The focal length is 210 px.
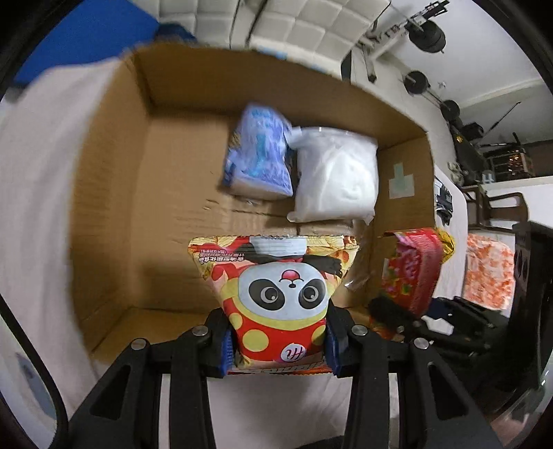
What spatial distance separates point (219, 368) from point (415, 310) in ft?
0.479

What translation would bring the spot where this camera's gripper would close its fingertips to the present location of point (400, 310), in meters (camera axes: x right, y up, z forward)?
(0.094, -0.023, 0.004)

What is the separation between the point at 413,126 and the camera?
0.623 feet

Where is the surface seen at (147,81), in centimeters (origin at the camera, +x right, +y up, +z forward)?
(-12.6, 15.1, 13.9)

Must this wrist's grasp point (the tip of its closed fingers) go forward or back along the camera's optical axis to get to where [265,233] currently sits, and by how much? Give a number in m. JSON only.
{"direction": "forward", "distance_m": 0.109}

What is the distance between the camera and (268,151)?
0.198 m

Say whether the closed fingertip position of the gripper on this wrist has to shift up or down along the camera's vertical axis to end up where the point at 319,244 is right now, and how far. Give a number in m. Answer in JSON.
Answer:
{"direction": "up", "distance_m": 0.031}

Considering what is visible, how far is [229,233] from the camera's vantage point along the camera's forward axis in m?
0.226

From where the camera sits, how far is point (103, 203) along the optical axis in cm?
13.3

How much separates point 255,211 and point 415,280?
0.174 meters

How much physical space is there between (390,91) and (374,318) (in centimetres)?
200.7

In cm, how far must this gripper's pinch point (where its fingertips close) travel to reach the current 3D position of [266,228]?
11.7

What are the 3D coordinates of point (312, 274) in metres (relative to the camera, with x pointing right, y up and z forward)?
(0.015, -0.016, 0.087)

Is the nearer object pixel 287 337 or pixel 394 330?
pixel 287 337

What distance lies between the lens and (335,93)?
16.8cm

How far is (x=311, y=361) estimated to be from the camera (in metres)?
0.082

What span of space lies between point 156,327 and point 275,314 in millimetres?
153

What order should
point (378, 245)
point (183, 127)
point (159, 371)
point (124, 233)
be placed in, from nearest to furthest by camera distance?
1. point (159, 371)
2. point (124, 233)
3. point (183, 127)
4. point (378, 245)

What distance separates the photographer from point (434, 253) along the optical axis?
0.127m

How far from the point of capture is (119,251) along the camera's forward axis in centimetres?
17.1

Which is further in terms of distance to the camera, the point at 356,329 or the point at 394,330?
the point at 394,330

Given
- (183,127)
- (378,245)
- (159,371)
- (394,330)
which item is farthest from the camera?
(378,245)

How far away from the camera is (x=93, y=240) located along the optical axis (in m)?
0.122

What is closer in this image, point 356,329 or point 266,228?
point 356,329

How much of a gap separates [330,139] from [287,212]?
0.098m

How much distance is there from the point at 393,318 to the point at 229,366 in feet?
0.404

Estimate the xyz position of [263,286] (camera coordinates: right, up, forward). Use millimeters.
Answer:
(-5, -20, 83)
